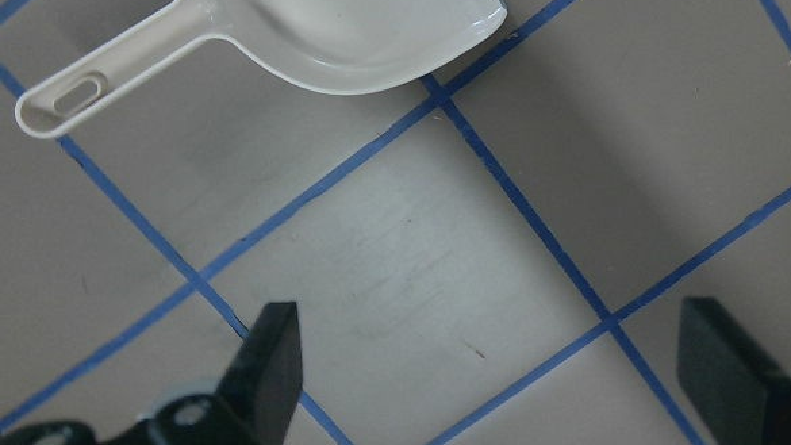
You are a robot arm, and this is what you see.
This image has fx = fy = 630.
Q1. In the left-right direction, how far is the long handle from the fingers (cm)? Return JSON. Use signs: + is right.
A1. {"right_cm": -22.7}

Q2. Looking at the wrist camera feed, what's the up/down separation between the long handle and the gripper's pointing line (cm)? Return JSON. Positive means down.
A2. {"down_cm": -3.5}

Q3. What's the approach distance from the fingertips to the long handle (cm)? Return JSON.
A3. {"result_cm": 23.1}

